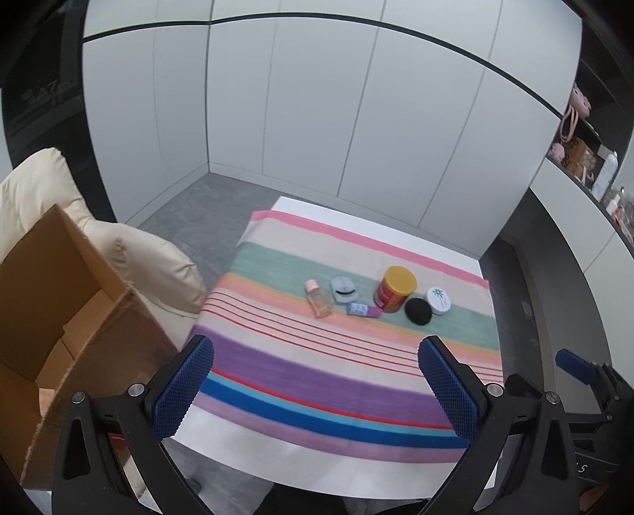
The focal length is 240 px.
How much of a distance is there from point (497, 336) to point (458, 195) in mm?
856

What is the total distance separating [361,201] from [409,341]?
1.01m

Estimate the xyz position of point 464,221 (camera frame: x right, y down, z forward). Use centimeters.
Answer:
(78.7, -24.3, 109.0)

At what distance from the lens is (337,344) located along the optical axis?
1.152 ft

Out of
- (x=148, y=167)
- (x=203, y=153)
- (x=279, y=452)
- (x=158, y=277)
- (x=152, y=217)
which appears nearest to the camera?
(x=279, y=452)

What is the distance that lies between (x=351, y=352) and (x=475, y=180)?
1060 millimetres

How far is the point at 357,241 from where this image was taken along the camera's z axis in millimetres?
510

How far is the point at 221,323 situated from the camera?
0.34 metres

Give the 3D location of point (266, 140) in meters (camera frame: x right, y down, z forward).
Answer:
(-0.264, -0.697, 1.178)

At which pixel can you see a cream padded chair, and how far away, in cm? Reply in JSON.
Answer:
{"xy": [130, 254], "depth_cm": 33.1}

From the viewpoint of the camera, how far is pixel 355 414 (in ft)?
0.93

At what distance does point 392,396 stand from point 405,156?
1035mm

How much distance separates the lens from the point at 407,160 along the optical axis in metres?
1.01

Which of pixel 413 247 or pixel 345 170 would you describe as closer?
pixel 413 247

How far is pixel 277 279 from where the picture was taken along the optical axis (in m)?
0.41

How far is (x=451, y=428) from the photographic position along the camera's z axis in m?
0.27

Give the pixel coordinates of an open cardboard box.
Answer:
[72,316]

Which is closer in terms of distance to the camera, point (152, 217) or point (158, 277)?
point (158, 277)

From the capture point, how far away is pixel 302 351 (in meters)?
0.34
